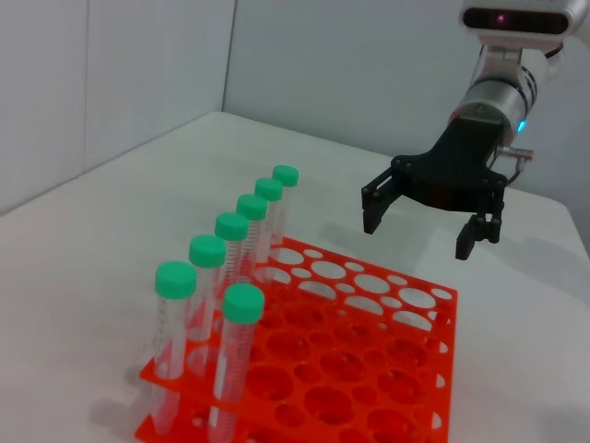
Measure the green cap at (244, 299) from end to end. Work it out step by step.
Actual size ~ 2.1 cm
Opposite edges: (240, 323), (247, 283)
Size in the image = sqrt((247 - 240)**2 + (323 - 283)**2) = 41 px
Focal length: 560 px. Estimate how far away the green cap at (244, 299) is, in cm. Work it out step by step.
Depth = focal length * actual size / size in the image = 560 * 2.1 / 41 = 28.7 cm
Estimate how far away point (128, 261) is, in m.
0.498
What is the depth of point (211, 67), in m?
0.874
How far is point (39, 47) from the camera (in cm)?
50.6
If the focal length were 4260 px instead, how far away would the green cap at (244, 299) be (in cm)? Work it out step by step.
Depth = focal length * actual size / size in the image = 4260 * 2.1 / 41 = 218.2 cm
